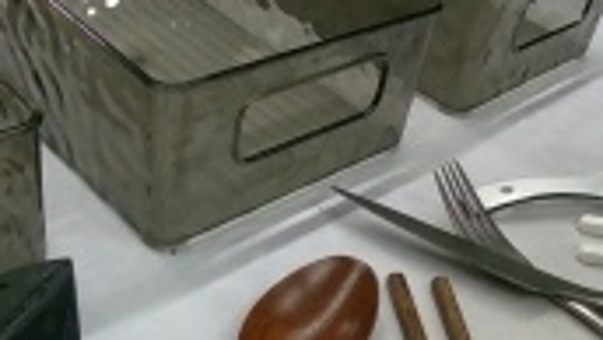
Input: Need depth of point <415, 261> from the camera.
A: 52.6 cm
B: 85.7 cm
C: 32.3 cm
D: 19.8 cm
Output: C
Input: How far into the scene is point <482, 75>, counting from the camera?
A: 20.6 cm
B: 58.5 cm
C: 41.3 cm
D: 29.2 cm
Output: C
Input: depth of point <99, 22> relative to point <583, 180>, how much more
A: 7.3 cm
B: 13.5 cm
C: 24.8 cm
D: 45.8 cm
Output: A
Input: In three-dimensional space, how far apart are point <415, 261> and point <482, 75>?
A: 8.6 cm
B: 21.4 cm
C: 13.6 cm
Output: C
